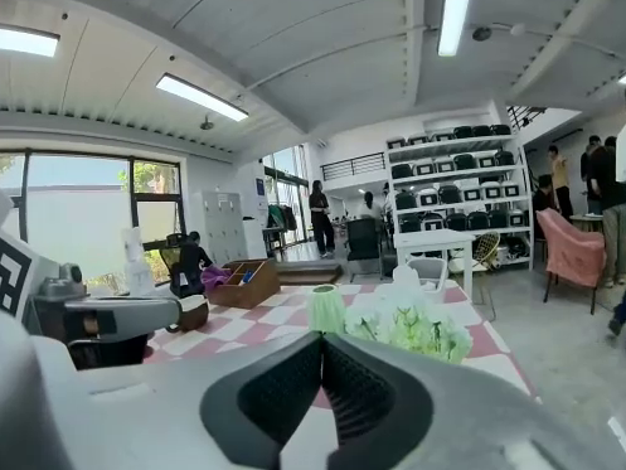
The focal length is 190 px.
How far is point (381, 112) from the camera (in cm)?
274.3
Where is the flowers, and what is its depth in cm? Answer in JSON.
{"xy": [409, 325], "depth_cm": 18.1}
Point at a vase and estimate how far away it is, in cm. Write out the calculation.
Pixel: (326, 309)
Edges: (307, 308), (345, 310)
Apparent size = √((345 − 307)² + (310 − 308)²) = 38 px
Physical size ≈ 4.6 cm
Depth = focal length × physical size ÷ apparent size = 190 × 4.6 ÷ 38 = 23.0 cm
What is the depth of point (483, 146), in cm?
216.7
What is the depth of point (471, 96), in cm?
219.1
